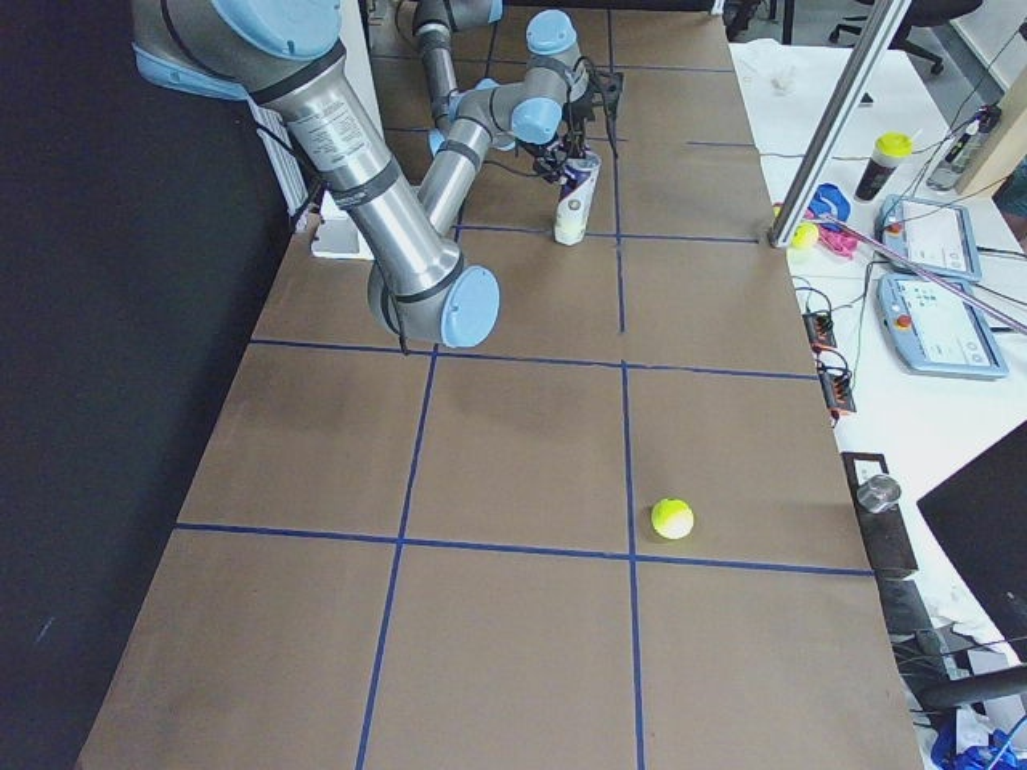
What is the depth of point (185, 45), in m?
0.612
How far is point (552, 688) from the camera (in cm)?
89.2
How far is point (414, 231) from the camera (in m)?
0.756
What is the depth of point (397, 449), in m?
1.124
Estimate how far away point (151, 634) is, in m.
0.936
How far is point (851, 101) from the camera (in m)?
1.124
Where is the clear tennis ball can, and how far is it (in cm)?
(581, 170), 129.2 cm
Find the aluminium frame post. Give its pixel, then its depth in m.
(872, 53), 1.048 m
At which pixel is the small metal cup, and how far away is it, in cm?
(880, 493), 108.5 cm
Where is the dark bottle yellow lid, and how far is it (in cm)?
(891, 148), 156.1 cm
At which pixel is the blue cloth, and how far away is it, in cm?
(828, 199), 168.7 cm
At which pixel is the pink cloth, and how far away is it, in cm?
(843, 243), 157.4 cm
